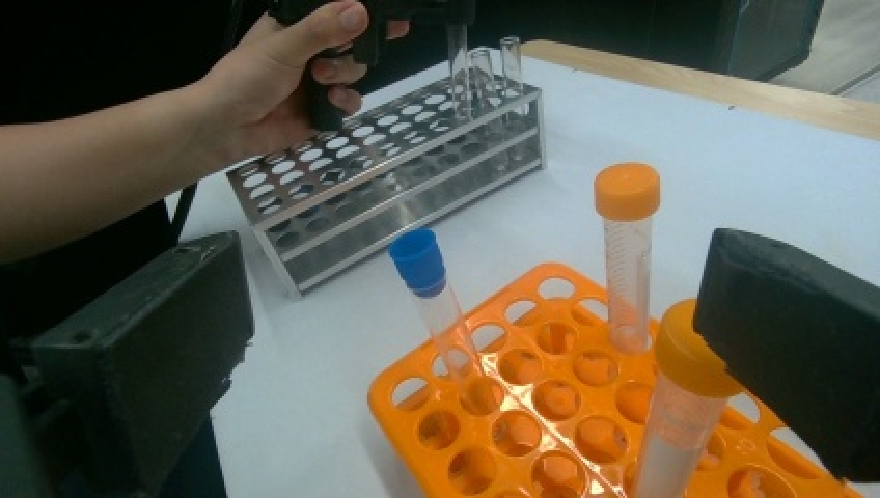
(1) Seen from the reverse side of a transparent slide of this photo, which side of the blue-capped tube at x=416, y=256 is the orange-capped tube at x=627, y=181 on: right or left?
Solution: left
(2) If you guide a person facing the camera toward the orange-capped tube at x=627, y=181 by clock directions, with 12 straight ahead, is it closer to 3 o'clock or 9 o'clock?
Solution: 9 o'clock
